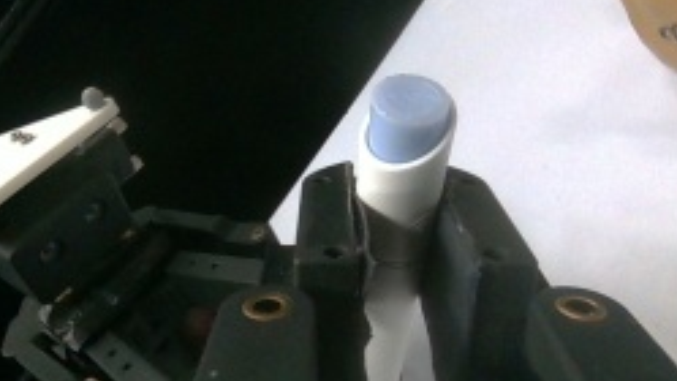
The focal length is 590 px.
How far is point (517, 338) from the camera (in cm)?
7.7
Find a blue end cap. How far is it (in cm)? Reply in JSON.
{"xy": [409, 118], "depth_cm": 8.1}
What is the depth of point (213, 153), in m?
1.00
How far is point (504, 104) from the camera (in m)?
0.35
